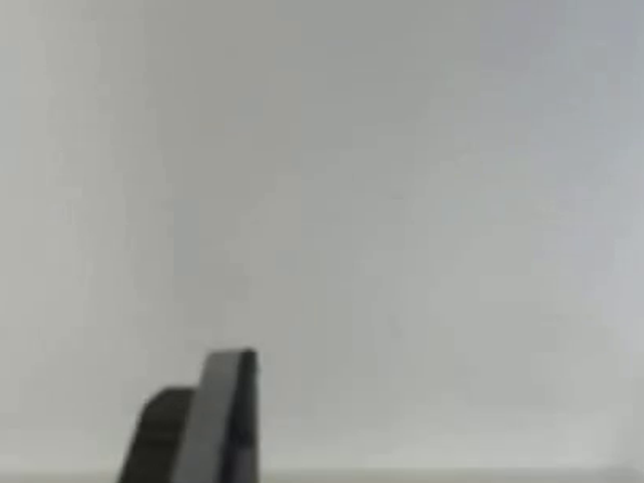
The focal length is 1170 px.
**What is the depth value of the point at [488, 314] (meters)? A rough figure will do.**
0.60 meters.

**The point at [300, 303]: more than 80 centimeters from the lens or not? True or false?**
False.

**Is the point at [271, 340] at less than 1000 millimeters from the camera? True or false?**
True.

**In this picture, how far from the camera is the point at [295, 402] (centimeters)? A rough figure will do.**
It's 64 centimeters away.

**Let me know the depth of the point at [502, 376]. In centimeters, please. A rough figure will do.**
About 62 centimeters from the camera.

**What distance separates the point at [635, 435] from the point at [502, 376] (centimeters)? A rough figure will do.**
Best guess: 9 centimeters.

